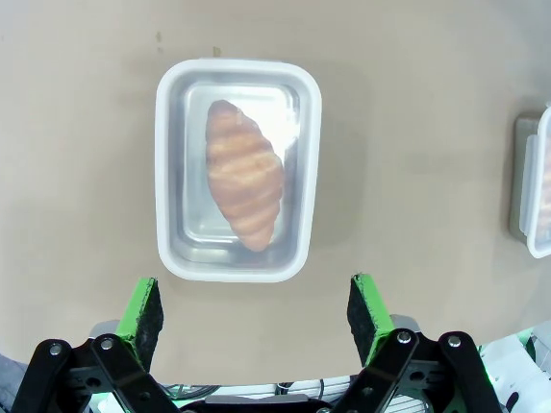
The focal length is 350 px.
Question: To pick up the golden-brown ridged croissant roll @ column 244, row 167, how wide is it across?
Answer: about 65 millimeters

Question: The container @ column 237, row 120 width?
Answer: about 136 millimeters

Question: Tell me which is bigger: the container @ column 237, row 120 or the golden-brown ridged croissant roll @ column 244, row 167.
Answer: the container

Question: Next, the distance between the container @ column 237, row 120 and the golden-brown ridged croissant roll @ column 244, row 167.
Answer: about 43 millimeters

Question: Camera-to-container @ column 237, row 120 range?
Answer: about 304 millimeters

